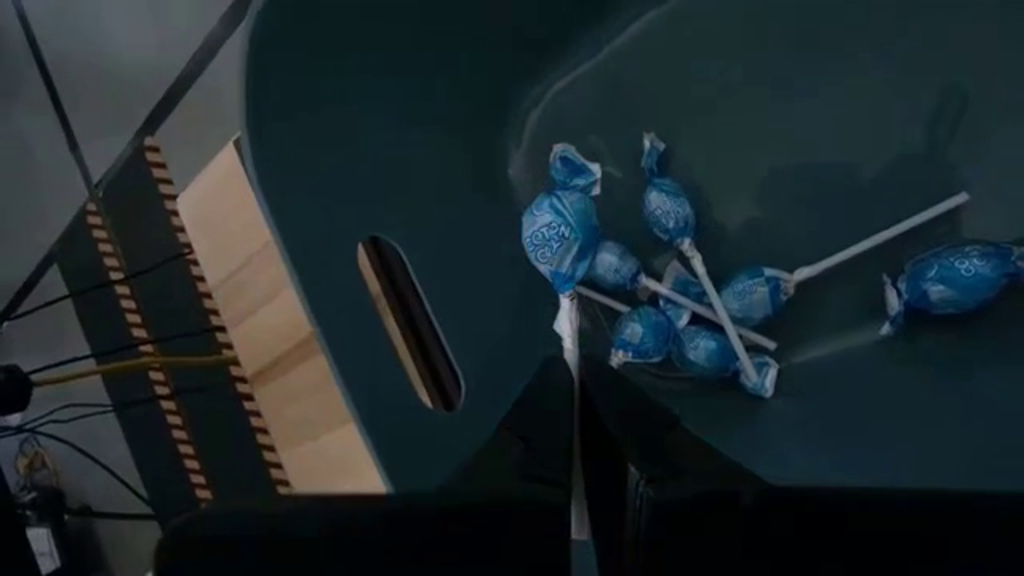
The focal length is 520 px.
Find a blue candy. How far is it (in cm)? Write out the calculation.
Position in the image: (957, 274)
Endpoints: (939, 248), (957, 312)
Size in pixels = √((957 − 939)² + (312 − 248)²) = 66 px
Real size ≈ 2.0 cm
Depth = focal length × real size ÷ size in pixels = 520 × 2.0 ÷ 66 = 15.8 cm
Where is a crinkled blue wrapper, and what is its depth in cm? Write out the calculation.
Position in the image: (756, 295)
Endpoints: (727, 308), (787, 278)
Size in pixels = √((787 − 727)² + (308 − 278)²) = 67 px
Real size ≈ 2.3 cm
Depth = focal length × real size ÷ size in pixels = 520 × 2.3 ÷ 67 = 17.9 cm
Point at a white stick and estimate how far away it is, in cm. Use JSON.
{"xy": [808, 271], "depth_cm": 18.0}
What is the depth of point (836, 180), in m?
0.175
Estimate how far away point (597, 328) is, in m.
0.223
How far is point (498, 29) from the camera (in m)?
0.179
